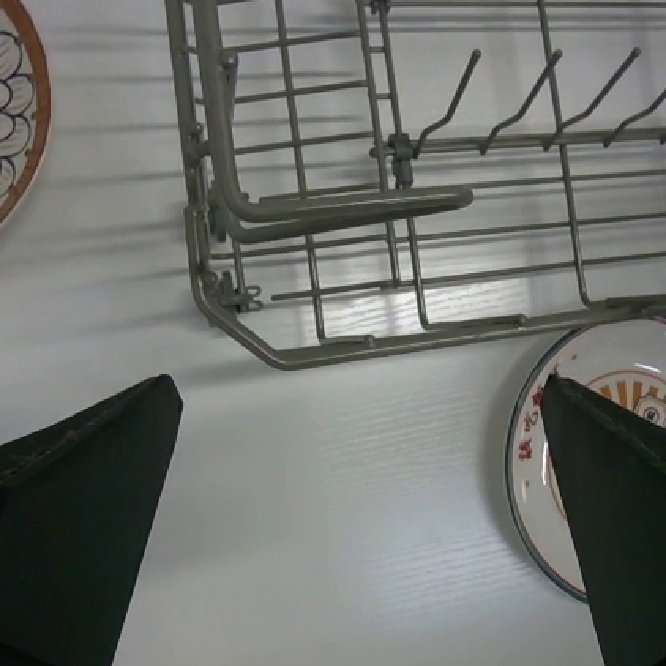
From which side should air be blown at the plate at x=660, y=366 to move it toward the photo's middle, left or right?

right

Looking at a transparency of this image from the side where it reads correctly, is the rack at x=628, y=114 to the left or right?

right

